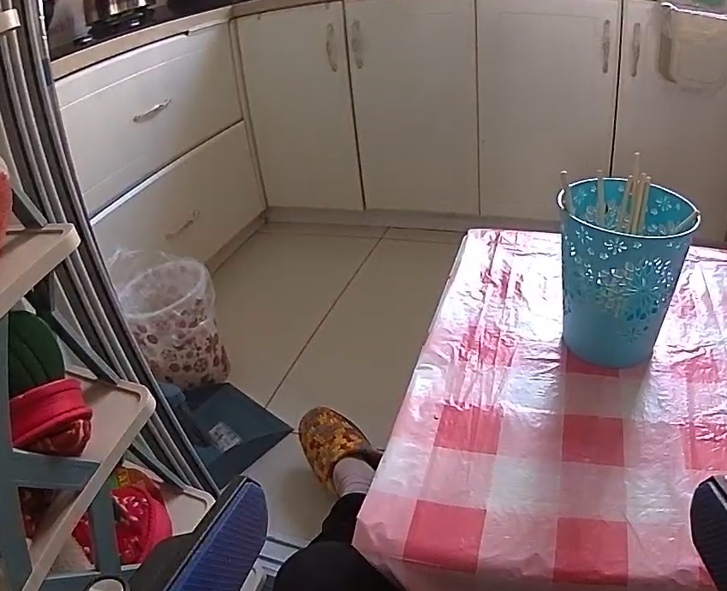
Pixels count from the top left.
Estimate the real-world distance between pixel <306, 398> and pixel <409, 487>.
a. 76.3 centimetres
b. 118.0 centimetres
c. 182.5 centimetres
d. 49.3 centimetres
a
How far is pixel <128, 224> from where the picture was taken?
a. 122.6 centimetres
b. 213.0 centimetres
a
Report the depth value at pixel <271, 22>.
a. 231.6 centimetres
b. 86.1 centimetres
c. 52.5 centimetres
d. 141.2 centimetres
d
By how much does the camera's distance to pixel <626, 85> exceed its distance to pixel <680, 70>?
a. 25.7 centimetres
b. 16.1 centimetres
b
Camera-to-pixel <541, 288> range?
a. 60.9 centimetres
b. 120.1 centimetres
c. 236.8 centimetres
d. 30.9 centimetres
a
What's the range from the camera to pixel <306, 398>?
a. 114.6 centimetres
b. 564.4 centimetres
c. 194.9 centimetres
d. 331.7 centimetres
a
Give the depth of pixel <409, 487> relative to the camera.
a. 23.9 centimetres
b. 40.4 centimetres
b
